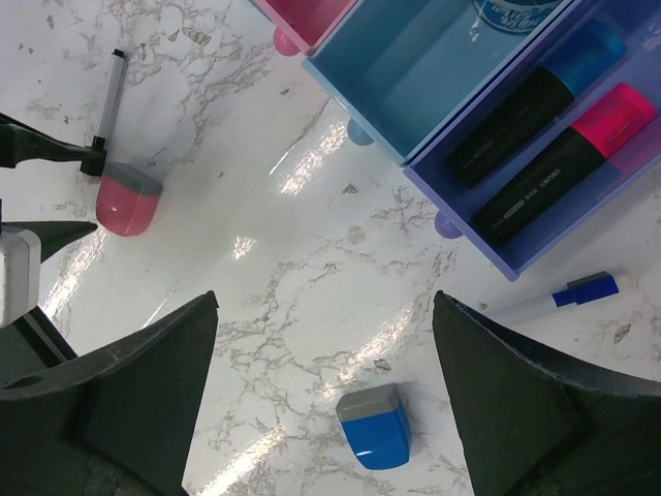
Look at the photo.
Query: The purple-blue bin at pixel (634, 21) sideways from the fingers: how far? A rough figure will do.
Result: right: 17 centimeters
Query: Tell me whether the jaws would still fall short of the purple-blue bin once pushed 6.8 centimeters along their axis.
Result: yes
